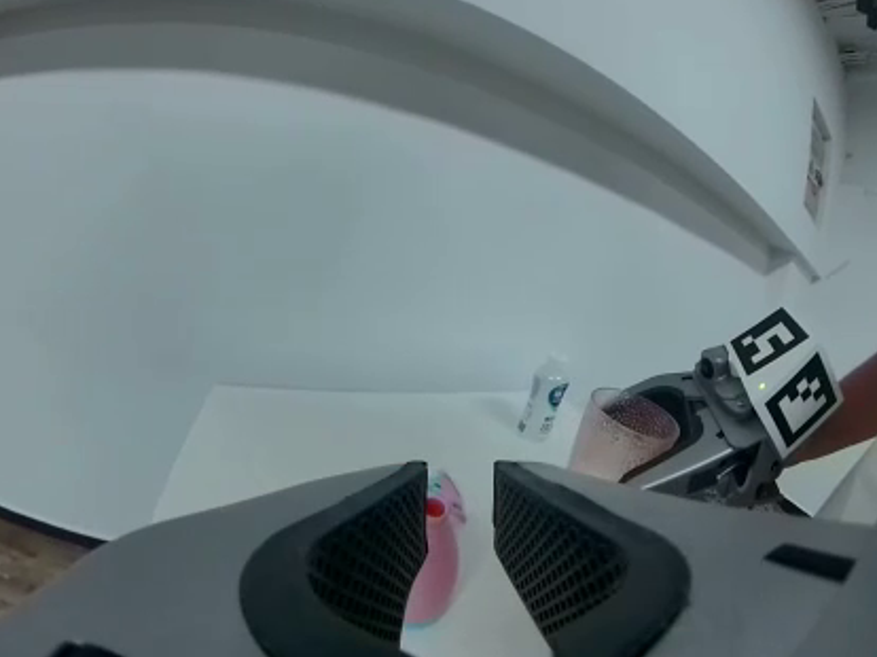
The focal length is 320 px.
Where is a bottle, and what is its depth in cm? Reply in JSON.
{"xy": [549, 382], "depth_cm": 60.0}
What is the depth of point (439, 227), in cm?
66.7
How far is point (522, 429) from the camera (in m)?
0.640
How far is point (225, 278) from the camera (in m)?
0.546
